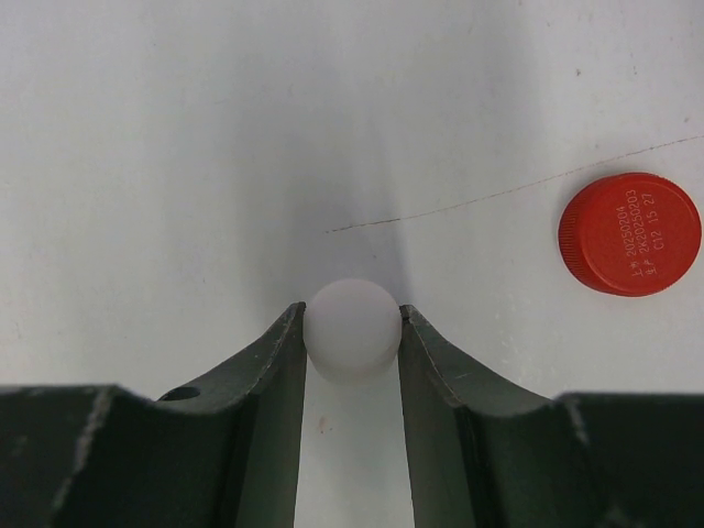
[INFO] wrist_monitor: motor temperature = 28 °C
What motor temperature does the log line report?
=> The log line reports a motor temperature of 28 °C.
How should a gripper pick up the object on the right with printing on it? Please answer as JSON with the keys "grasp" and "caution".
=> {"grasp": "Close the fingers on opposite sides of its ridged rim", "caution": "Squeeze gently and keep it level so it does not slip or tip"}
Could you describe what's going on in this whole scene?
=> Two dark gripper fingers reach in from the bottom of the view, with a round white object between their tips. A red cap with printed characters lies to the right on a pale surface. The surface has a thin line and a few small marks on it.
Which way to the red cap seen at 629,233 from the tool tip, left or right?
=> right
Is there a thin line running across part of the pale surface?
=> Yes, a thin dark line runs across the pale surface toward the right edge.
